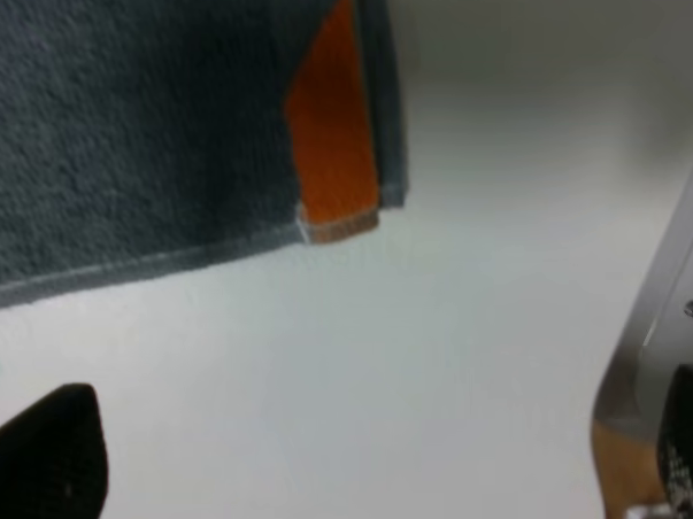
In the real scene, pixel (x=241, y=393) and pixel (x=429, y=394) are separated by 5 centimetres, point to point.
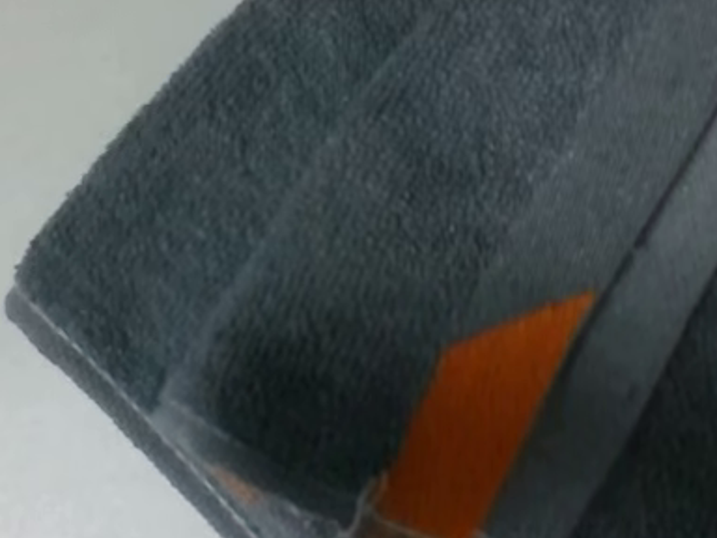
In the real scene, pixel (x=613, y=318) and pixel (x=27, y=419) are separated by 12 centimetres, point to point.
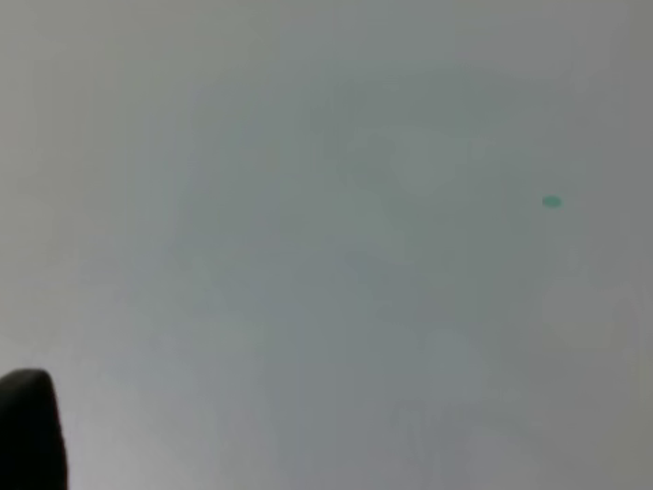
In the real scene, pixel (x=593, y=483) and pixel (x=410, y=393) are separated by 8 centimetres, point to point.
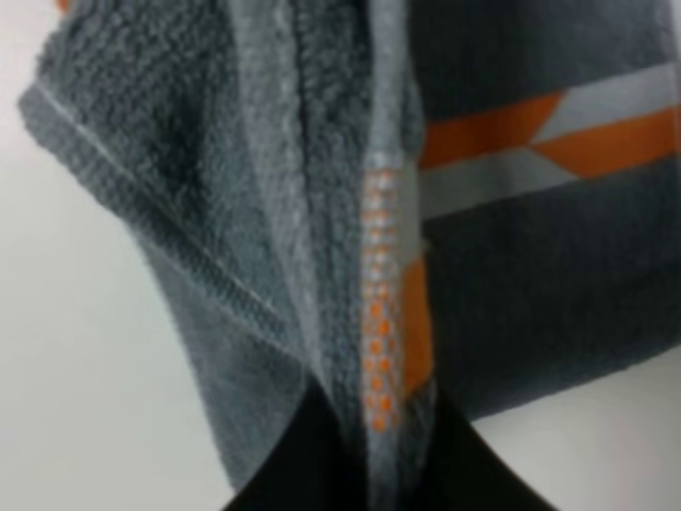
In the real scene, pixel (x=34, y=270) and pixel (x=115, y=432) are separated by 7 centimetres, point to point.
